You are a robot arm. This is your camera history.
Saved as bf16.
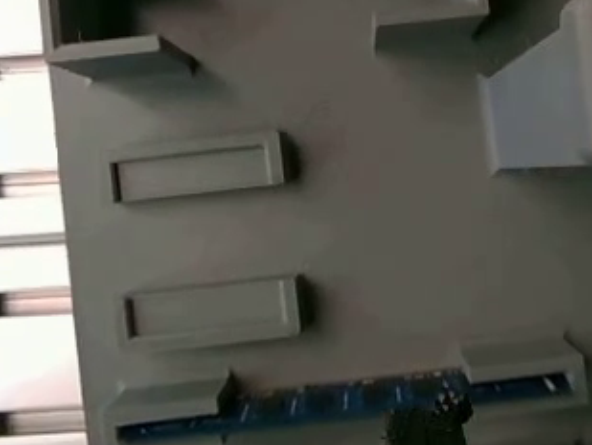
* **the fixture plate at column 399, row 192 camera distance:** 24.9 cm
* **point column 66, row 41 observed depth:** 22.0 cm
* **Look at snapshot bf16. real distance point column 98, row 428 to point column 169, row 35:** 13.1 cm
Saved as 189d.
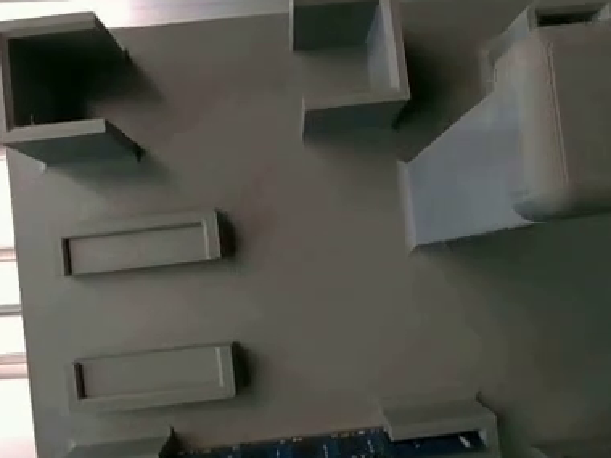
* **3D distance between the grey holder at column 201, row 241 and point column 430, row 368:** 9.4 cm
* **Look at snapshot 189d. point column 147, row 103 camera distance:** 23.2 cm
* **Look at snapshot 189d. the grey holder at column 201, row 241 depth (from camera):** 22.0 cm
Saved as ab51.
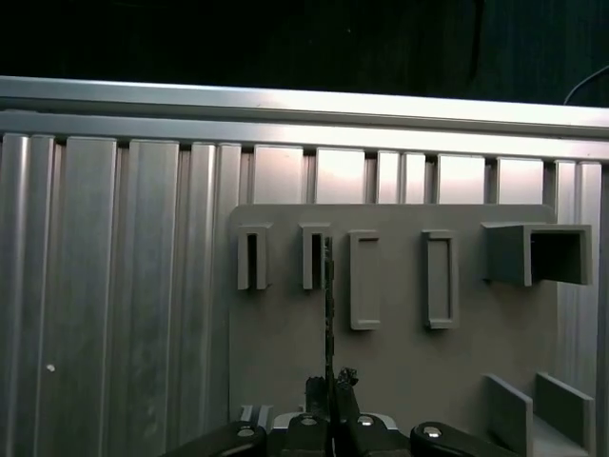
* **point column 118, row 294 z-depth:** 23.4 cm
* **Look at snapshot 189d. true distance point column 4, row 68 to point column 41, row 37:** 1.5 cm
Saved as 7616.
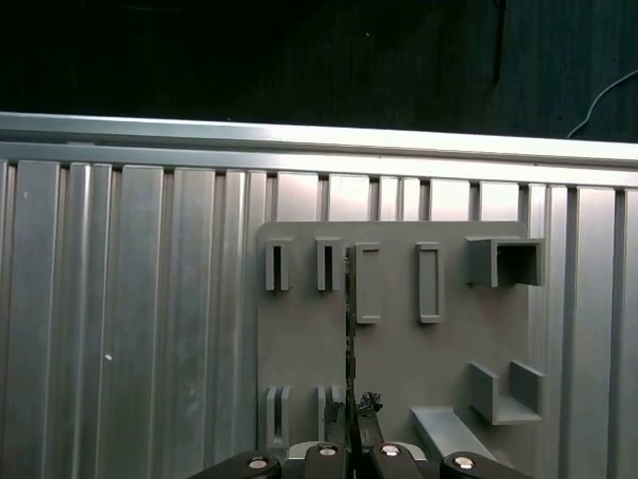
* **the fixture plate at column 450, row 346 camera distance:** 31.5 cm
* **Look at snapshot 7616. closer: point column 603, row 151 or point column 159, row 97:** Point column 603, row 151
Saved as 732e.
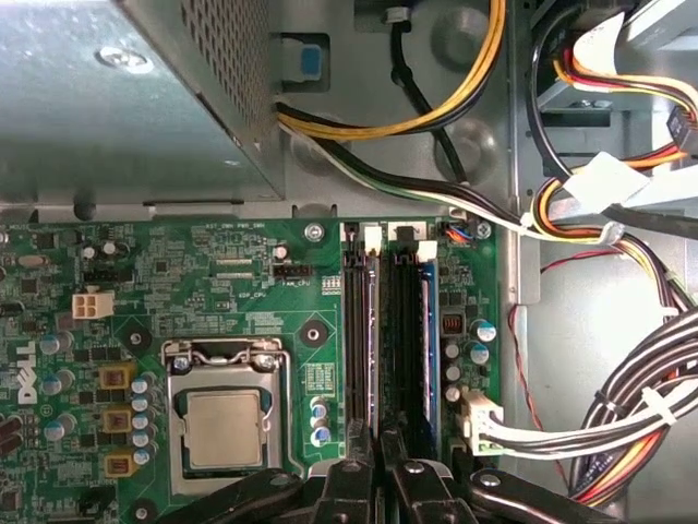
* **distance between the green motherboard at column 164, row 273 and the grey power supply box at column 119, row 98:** 12.4 cm
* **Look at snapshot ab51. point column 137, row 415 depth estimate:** 23.4 cm
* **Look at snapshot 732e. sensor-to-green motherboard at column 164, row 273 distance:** 18.2 cm
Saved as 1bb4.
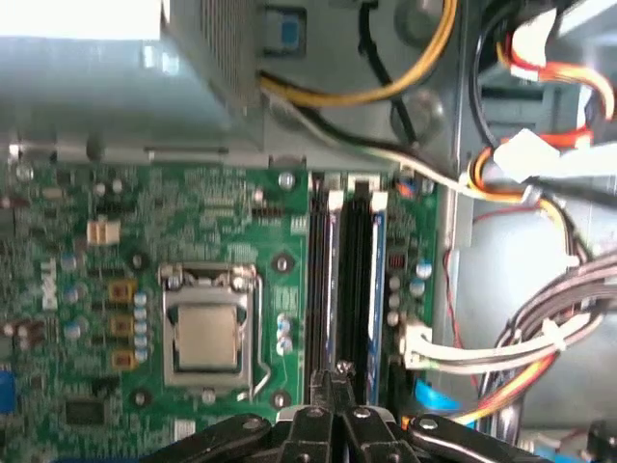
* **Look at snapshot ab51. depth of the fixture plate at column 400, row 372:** 23.4 cm
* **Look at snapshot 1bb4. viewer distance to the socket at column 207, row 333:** 19.7 cm
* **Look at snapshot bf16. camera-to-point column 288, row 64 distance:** 24.9 cm
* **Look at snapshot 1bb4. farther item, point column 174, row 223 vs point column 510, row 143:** Point column 174, row 223
